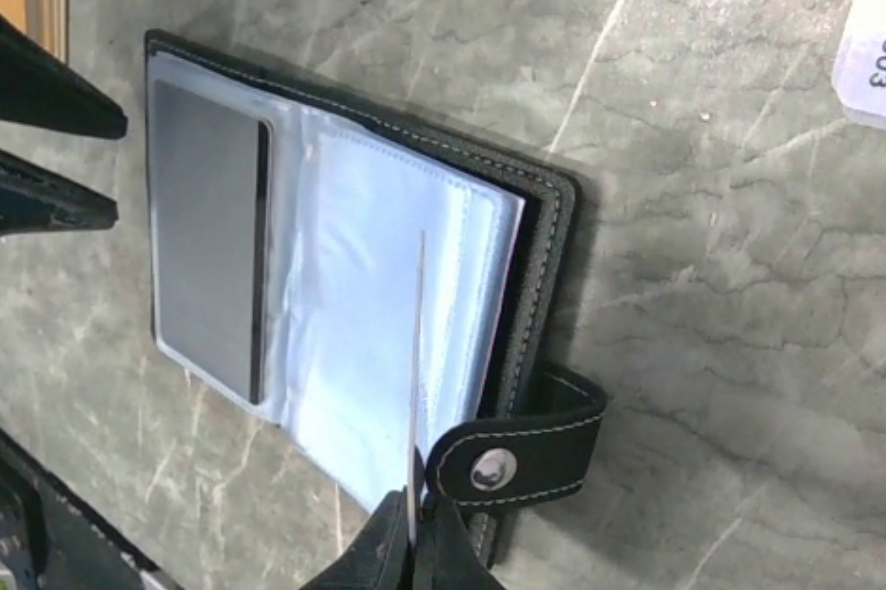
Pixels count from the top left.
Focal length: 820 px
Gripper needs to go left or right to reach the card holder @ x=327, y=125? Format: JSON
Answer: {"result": "left"}
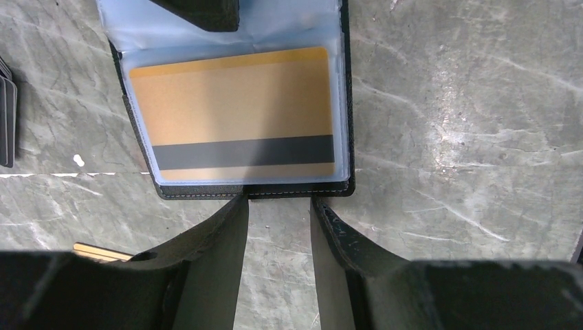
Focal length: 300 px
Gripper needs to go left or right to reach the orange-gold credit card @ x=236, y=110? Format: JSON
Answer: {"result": "left"}
